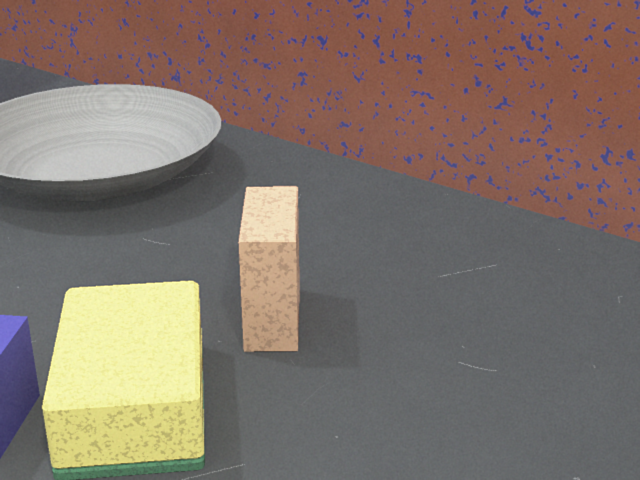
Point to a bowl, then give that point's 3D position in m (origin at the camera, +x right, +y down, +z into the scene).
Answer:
(101, 140), at (-0.168, -0.076, 0.803)

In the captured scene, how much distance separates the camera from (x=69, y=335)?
1.615 ft

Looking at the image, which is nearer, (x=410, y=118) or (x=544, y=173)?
(x=544, y=173)

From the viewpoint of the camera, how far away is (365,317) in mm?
582

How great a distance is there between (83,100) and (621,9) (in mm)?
410

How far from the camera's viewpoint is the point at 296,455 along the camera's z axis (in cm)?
47.7

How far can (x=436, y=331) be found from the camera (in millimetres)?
569

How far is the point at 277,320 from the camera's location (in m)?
0.543

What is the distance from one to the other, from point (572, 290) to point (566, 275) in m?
0.018

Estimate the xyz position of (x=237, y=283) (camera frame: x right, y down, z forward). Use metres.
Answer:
(-0.049, 0.026, 0.617)

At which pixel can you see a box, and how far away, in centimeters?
(270, 269), 52.9 centimeters

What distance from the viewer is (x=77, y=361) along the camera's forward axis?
0.473m

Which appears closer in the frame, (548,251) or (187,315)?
(187,315)

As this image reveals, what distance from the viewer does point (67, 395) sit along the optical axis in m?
0.450

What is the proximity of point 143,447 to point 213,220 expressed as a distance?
0.839 feet

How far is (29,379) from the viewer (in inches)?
19.87

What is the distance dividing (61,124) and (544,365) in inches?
17.30

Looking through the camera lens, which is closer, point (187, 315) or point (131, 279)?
point (187, 315)

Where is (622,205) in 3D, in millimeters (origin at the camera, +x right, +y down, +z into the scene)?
(233, -27, 807)
